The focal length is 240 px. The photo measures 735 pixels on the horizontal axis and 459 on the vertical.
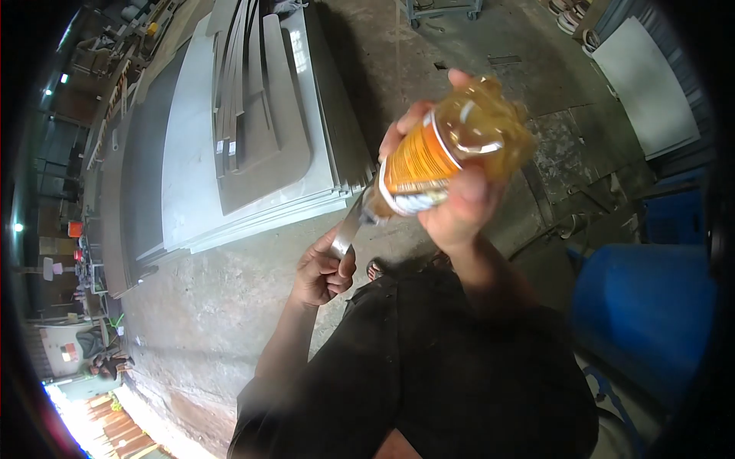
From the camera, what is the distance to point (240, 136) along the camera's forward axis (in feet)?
2.86

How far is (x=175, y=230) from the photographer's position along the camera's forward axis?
1.07 m

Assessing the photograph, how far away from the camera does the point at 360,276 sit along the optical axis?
1474mm

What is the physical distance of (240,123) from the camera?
2.866ft

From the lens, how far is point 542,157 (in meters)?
1.21

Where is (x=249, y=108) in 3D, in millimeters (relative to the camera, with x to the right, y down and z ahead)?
(-536, -532, 879)

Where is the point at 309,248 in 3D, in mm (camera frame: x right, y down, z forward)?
(-79, 34, 319)

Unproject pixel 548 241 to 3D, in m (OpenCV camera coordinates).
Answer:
(1.170, 0.107, 1.174)

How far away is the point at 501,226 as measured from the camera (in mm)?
1242

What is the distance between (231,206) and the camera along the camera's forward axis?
0.92 meters

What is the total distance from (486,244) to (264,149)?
937 millimetres

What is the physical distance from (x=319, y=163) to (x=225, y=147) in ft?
1.50

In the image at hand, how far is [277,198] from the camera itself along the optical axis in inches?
35.48

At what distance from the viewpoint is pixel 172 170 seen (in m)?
1.15
